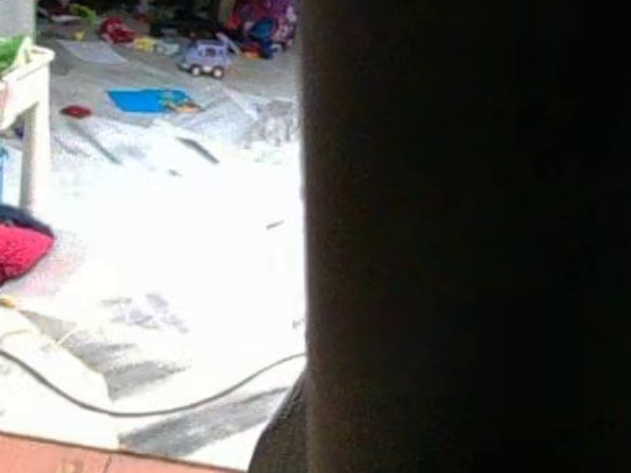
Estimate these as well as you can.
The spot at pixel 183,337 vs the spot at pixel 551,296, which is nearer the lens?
The spot at pixel 551,296.
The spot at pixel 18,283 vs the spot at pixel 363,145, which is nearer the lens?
The spot at pixel 363,145.
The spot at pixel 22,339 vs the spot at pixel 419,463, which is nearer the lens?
The spot at pixel 419,463.
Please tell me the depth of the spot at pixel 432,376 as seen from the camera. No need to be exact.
I'd say 7 cm.
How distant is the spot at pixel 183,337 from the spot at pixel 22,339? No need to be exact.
Straight line: 28 cm.
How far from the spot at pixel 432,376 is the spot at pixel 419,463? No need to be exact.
Best guess: 1 cm.
